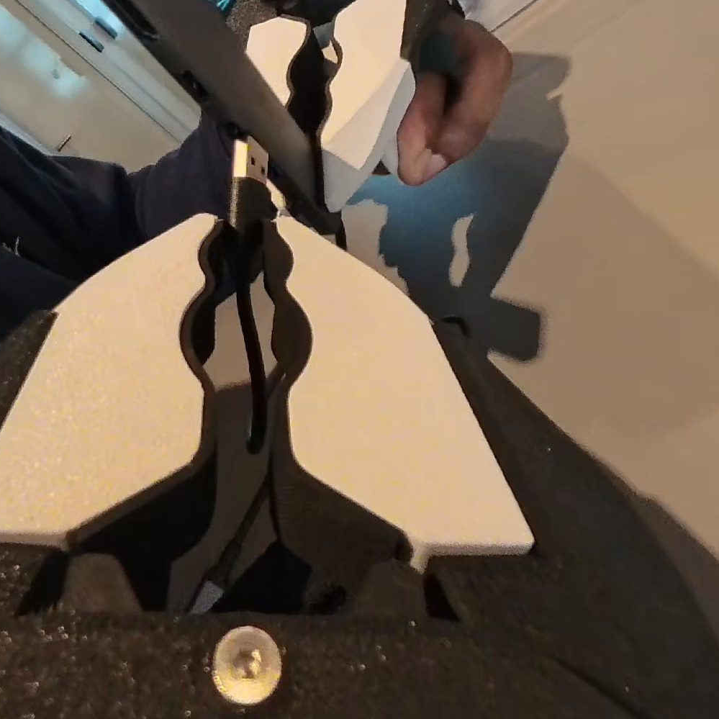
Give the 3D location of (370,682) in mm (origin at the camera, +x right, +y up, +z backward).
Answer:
(0, -26, -56)

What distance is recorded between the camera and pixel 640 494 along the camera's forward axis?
0.18 metres

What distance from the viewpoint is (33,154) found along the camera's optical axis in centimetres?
35.3

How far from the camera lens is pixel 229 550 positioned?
271 millimetres

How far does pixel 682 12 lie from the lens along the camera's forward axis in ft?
0.87

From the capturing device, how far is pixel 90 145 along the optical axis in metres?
2.58

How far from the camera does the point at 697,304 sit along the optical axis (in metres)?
0.20

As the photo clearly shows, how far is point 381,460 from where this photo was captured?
3.09 inches

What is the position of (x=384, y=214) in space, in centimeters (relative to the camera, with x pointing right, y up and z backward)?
(1.1, 8.9, -34.4)

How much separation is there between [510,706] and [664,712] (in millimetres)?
16

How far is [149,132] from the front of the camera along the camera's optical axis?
3.02 metres

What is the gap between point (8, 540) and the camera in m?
0.06

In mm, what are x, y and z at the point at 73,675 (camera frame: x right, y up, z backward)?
(-25, -26, -50)
